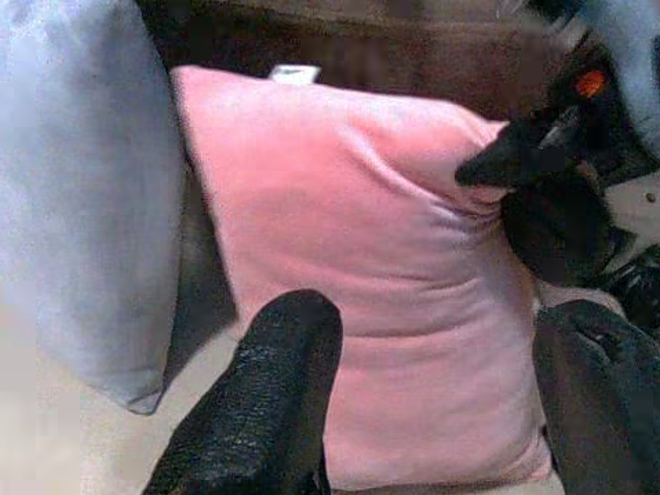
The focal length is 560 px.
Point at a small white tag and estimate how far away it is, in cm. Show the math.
Location: (298, 75)
Edge pixels: (270, 75), (317, 75)
Size in pixels = 317 − 270 = 47 px
True size ≈ 3.8 cm
Depth = focal length × true size / size in pixels = 560 × 3.8 / 47 = 45.3 cm
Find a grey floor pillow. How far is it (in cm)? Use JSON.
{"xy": [72, 109], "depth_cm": 41.1}
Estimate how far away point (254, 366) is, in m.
0.07
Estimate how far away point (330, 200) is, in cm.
39.3
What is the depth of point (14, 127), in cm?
43.6
